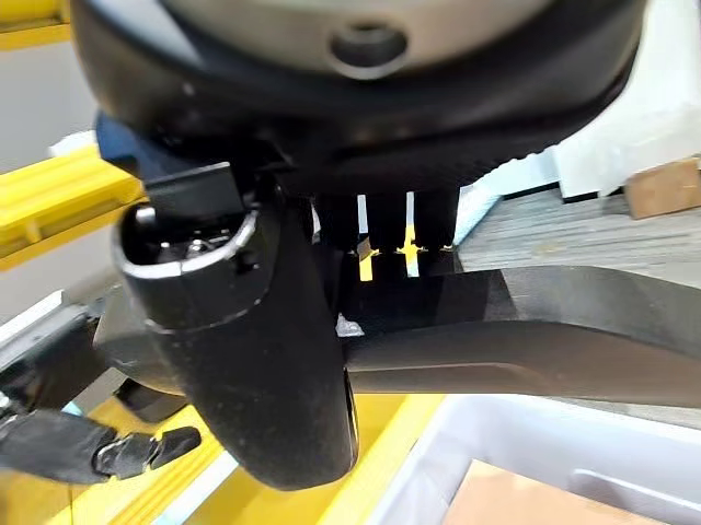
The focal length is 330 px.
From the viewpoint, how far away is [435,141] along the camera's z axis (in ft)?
0.184

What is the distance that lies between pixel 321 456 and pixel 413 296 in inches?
1.87

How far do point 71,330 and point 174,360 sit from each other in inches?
8.82

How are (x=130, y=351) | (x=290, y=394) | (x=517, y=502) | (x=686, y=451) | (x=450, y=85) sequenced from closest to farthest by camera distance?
(x=450, y=85) < (x=290, y=394) < (x=130, y=351) < (x=686, y=451) < (x=517, y=502)

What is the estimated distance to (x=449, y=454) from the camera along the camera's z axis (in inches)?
17.51

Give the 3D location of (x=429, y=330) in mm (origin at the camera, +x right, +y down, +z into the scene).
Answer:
(20, 14, 82)

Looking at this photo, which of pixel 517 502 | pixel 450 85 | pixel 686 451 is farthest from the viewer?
pixel 517 502

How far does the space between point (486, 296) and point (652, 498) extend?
1.374 ft

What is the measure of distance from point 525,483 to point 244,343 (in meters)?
0.470

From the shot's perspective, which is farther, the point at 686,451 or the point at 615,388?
the point at 686,451

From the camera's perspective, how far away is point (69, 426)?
0.710 feet

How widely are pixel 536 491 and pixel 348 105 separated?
484 mm

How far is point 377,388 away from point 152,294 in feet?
0.229

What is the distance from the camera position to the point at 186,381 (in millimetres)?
66

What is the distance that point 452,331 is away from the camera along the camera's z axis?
82 mm

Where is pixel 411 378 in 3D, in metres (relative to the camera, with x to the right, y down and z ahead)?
(0.018, 0.031, 0.095)

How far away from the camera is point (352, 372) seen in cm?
9.6

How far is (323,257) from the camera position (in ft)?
0.281

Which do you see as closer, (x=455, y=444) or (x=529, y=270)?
(x=529, y=270)

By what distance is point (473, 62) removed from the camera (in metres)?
0.047

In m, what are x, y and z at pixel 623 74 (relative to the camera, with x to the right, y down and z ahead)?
(0.046, -0.033, 0.055)

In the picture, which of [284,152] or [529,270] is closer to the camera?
[284,152]

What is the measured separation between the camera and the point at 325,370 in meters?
0.074
